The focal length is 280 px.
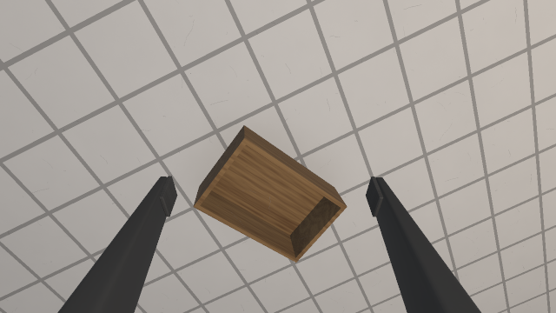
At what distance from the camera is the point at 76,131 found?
0.781 feet

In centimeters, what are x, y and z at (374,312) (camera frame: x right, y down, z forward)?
(12.5, 20.1, 36.5)

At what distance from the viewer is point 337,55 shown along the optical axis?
24.1 cm

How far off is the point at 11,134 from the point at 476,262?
19.90 inches

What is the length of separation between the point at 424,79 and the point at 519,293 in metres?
0.348

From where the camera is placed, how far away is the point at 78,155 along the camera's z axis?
0.245m

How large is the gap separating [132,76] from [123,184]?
0.324 ft

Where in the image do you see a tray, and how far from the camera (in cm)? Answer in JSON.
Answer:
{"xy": [268, 196], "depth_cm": 28.0}

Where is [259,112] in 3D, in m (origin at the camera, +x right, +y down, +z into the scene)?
(-0.017, -0.039, 0.251)

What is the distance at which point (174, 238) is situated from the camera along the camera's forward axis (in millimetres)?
288

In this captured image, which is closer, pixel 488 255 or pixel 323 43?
pixel 323 43

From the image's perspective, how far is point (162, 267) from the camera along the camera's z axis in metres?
0.299

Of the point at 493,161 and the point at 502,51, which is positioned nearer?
the point at 502,51

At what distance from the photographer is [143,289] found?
30.6cm

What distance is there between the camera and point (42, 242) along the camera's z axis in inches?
10.68

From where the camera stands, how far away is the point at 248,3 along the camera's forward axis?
21.8 centimetres

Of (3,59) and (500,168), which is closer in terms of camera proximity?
(3,59)

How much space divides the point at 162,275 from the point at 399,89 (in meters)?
0.303
